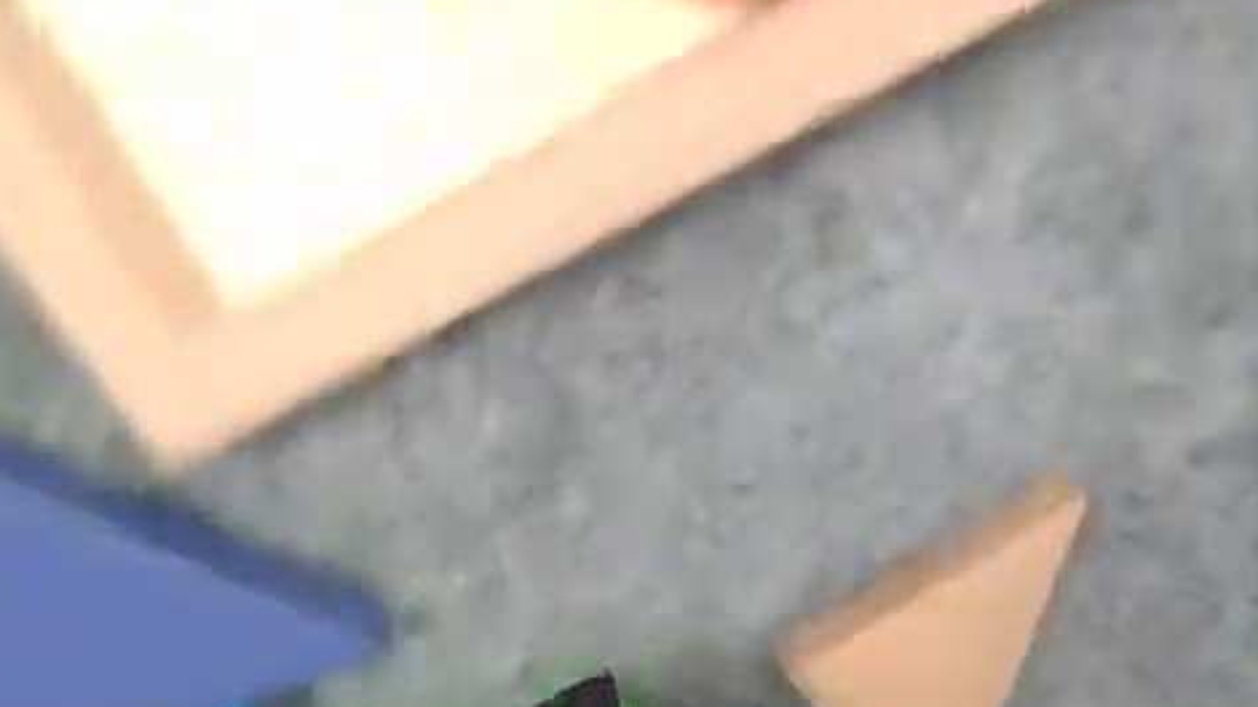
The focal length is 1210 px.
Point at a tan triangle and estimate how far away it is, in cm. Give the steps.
Position in the image: (935, 649)
Edges: (842, 606), (1015, 677)
Size in the image = sqrt((1015 - 842)^2 + (677 - 606)^2) = 187 px
Actual size: about 2.2 cm
Depth = focal length * actual size / size in the image = 1210 * 2.2 / 187 = 14.2 cm
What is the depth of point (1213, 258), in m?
0.127
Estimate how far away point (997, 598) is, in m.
0.136
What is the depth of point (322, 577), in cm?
13.0
